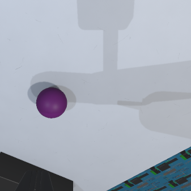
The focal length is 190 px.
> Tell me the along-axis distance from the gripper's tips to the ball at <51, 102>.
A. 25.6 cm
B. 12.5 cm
B
